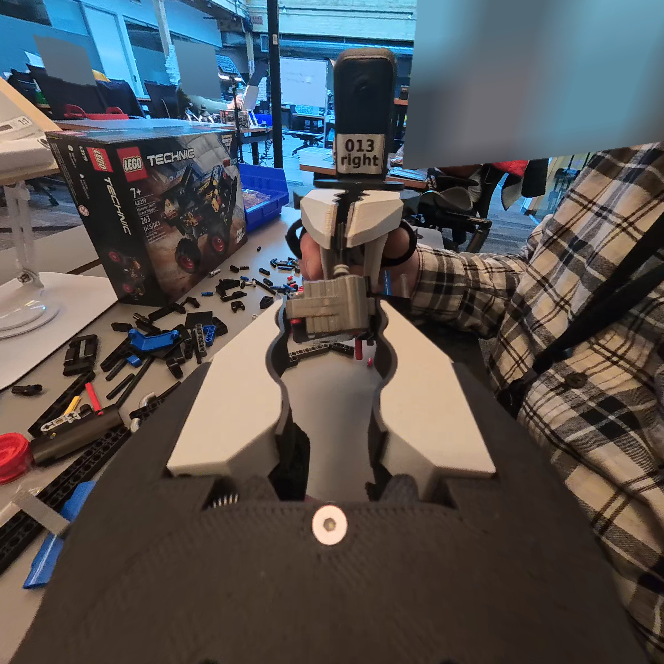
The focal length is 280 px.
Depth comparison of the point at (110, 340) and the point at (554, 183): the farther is the point at (554, 183).
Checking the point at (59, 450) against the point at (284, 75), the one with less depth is the point at (59, 450).
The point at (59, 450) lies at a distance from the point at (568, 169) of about 483.5 centimeters.
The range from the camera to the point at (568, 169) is 335.7 centimeters.
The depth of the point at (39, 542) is 17.9 centimeters.
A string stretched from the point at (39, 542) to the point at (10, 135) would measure 38.2 centimeters.
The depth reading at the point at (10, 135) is 28.7 centimeters.
